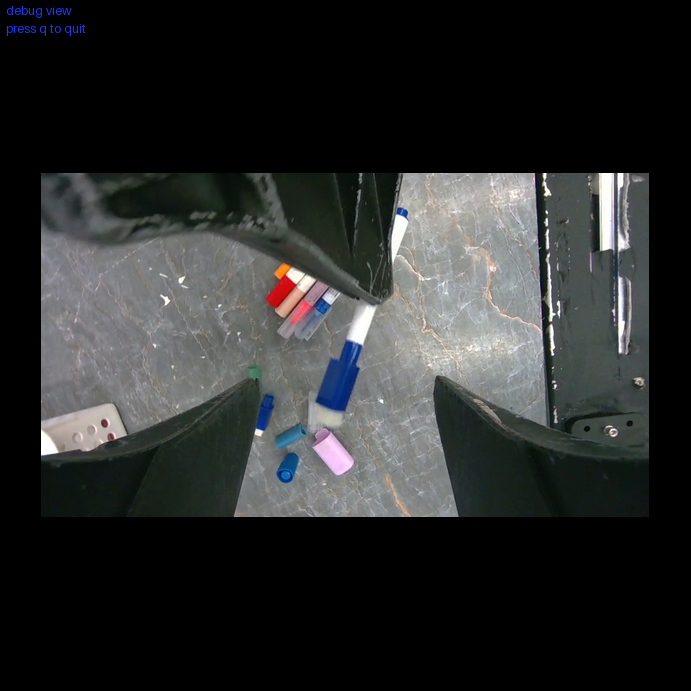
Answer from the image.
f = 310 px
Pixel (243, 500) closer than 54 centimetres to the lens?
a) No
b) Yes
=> b
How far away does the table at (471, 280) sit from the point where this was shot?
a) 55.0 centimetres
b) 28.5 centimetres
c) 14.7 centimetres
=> b
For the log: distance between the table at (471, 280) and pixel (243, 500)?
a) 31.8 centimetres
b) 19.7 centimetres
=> a
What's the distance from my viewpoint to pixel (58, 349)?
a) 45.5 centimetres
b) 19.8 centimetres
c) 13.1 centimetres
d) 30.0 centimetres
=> d
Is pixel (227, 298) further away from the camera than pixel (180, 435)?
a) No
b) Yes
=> b
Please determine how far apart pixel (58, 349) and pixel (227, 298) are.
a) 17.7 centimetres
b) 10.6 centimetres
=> a
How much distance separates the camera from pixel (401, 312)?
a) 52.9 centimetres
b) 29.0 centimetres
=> b
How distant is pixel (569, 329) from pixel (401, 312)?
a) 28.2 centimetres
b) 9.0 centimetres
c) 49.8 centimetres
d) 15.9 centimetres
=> d
